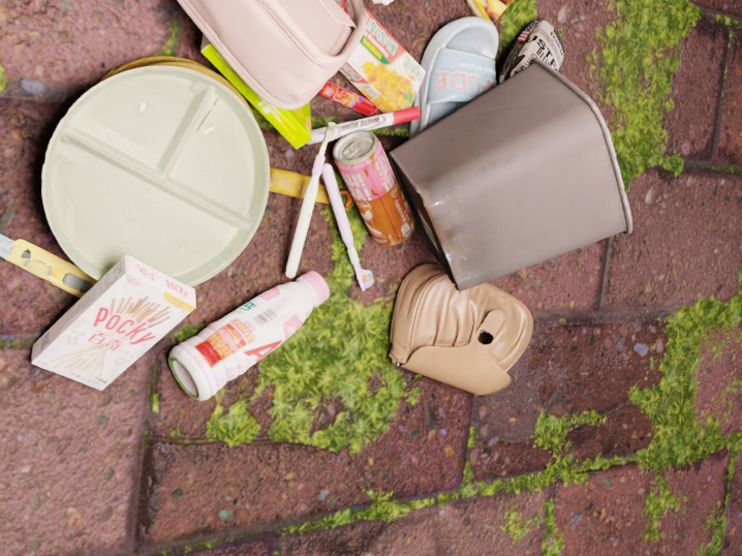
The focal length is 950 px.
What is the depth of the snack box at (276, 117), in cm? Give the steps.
Edge pixels: (201, 38), (309, 139)
True size across the view ≈ 16.0 cm
Size in the image = √((309 - 201)² + (139 - 38)²) = 148 px
Distance from the camera = focal length × true size / size in the image = 950 × 16.0 / 148 = 102.7 cm
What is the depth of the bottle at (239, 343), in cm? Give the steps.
Edge pixels: (177, 382), (328, 285)
True size across the view ≈ 20.3 cm
Size in the image = √((328 - 177)² + (382 - 285)²) = 179 px
Distance from the camera = focal length × true size / size in the image = 950 × 20.3 / 179 = 107.7 cm
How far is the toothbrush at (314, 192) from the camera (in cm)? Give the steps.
Edge pixels: (332, 122), (287, 278)
True size across the view ≈ 18.5 cm
Size in the image = √((332 - 287)² + (278 - 122)²) = 162 px
Distance from the camera = focal length × true size / size in the image = 950 × 18.5 / 162 = 108.5 cm
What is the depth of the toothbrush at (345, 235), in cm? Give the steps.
Edge pixels: (323, 165), (369, 288)
True size across the view ≈ 15.8 cm
Size in the image = √((369 - 323)² + (288 - 165)²) = 131 px
Distance from the camera = focal length × true size / size in the image = 950 × 15.8 / 131 = 114.6 cm
